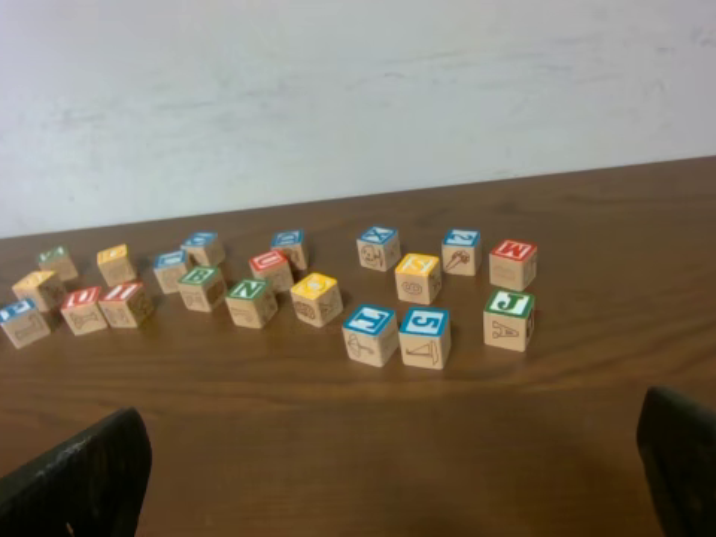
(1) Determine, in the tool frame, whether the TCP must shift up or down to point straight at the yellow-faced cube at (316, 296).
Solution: Down
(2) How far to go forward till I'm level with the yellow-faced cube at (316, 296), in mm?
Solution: 269 mm
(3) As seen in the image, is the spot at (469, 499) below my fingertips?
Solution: Yes
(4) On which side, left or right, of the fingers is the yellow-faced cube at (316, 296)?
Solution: Left
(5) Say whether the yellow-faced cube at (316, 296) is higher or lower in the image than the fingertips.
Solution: Higher
